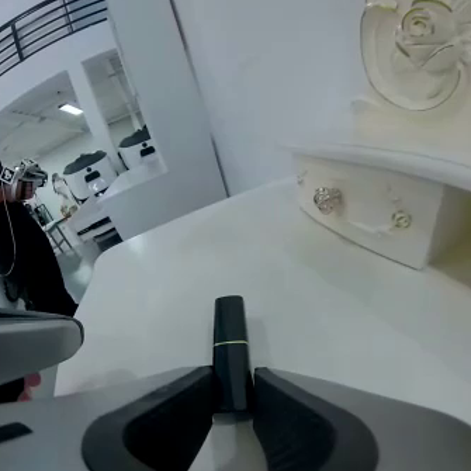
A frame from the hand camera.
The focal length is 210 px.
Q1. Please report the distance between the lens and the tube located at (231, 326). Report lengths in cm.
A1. Approximately 12.2 cm.

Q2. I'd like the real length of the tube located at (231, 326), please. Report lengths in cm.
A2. Approximately 6.8 cm.

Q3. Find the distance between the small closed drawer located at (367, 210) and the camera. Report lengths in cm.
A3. Approximately 15.0 cm.

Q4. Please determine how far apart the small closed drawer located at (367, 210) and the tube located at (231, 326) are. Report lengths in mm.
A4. Approximately 137 mm.

